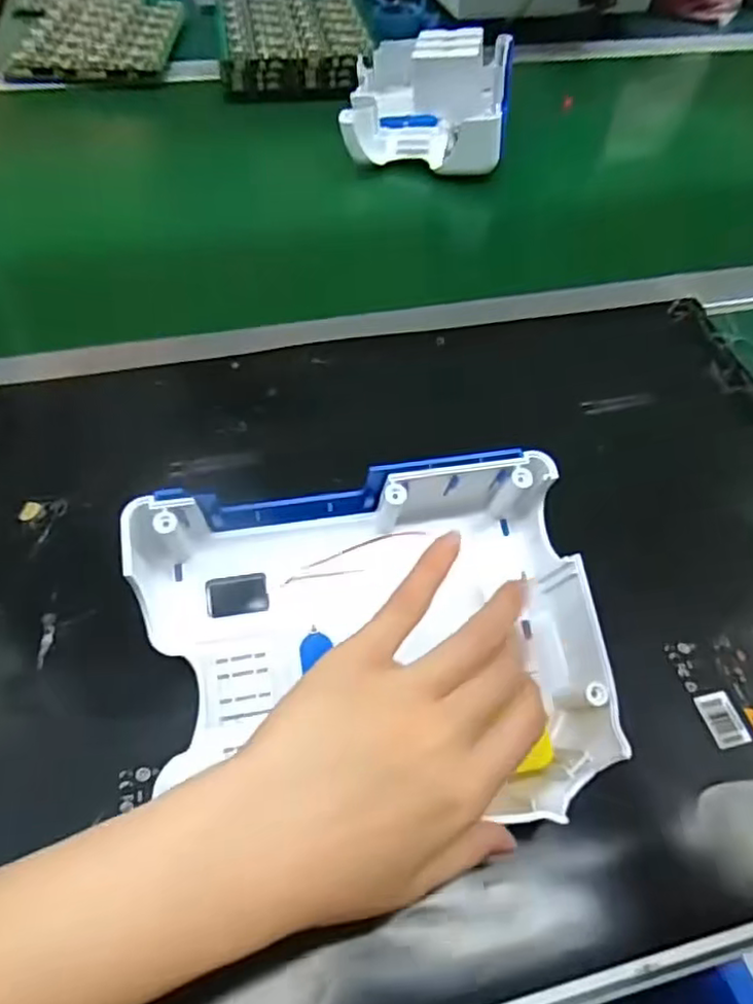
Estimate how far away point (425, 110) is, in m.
0.56
